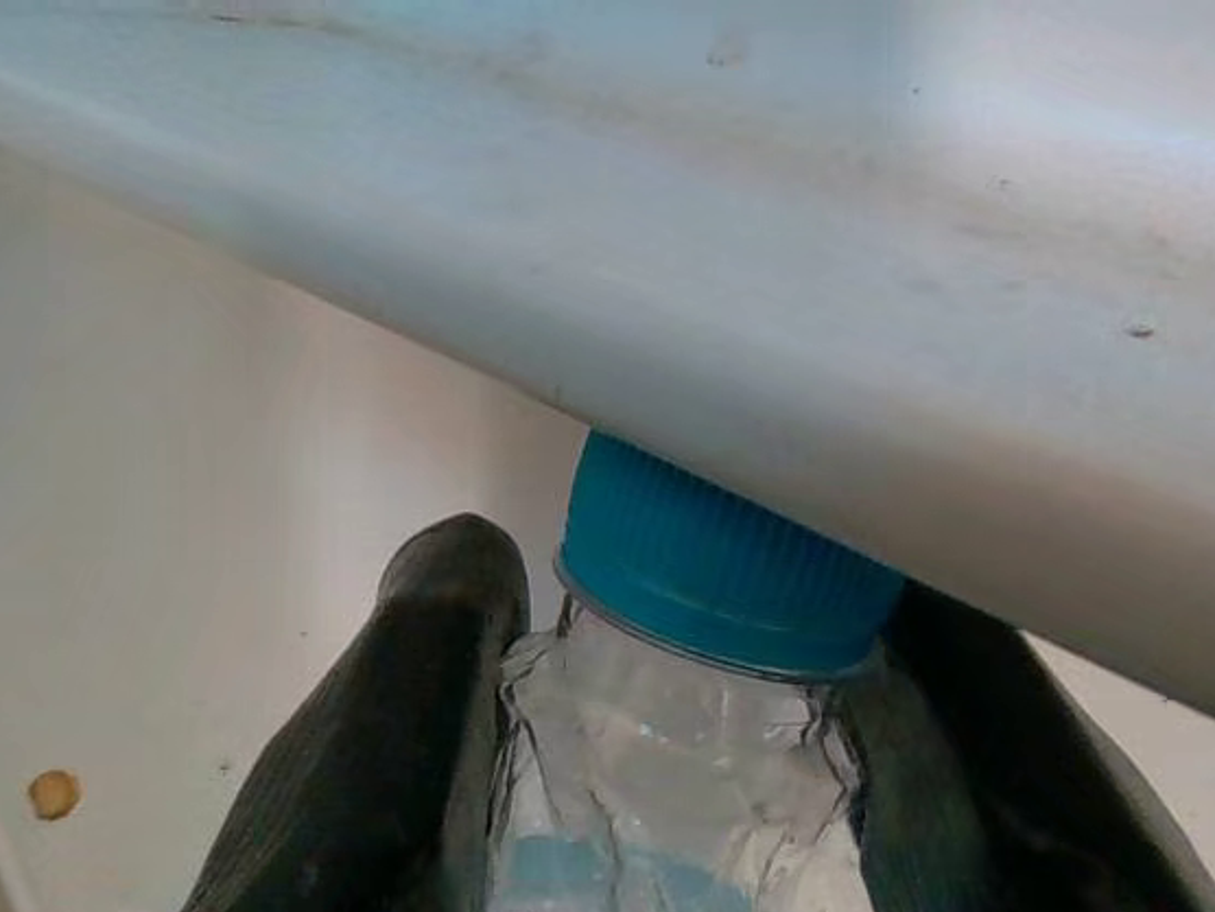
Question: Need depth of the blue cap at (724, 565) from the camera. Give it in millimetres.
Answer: Roughly 72 mm

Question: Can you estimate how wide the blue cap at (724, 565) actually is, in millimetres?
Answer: Roughly 14 mm

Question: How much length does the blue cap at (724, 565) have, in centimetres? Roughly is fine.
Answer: Roughly 3 cm

